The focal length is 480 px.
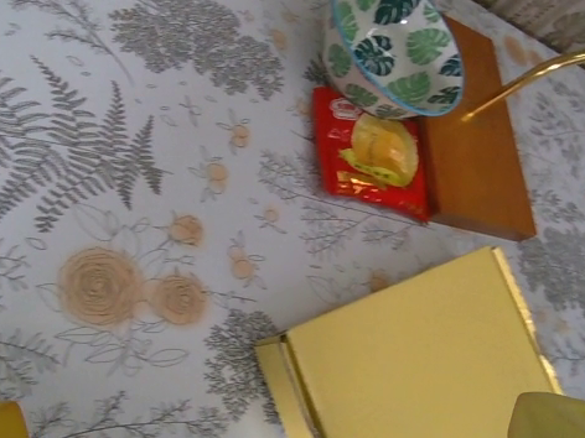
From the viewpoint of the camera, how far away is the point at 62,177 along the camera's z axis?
23.9 cm

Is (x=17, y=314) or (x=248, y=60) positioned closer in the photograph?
(x=17, y=314)

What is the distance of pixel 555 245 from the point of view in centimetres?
47.3

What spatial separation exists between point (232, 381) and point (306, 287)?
76mm

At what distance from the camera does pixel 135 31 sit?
11.64 inches

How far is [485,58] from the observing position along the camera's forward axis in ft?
1.593

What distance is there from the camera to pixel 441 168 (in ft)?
1.264

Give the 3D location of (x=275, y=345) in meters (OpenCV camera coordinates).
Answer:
(-0.008, 0.063, 0.238)

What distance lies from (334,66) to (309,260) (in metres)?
0.135

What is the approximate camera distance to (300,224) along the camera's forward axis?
0.313m

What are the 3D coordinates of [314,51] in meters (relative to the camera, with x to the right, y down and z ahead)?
(0.016, -0.129, 0.380)

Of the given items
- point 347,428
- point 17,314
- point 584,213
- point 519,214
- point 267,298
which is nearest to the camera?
point 17,314

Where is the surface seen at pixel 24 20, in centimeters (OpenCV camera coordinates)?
(-14.6, -10.9, 25.8)

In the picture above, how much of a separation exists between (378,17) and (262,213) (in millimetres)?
200

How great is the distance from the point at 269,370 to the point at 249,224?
3.46 inches

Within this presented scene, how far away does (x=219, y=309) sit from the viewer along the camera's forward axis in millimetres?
260

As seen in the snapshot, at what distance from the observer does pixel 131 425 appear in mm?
215

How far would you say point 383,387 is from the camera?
0.851 feet

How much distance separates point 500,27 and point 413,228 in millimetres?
329

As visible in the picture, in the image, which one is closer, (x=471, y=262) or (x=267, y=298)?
(x=267, y=298)

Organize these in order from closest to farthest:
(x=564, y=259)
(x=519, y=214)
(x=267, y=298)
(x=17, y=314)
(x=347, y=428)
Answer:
(x=17, y=314), (x=347, y=428), (x=267, y=298), (x=519, y=214), (x=564, y=259)

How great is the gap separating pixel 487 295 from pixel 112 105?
0.270 metres
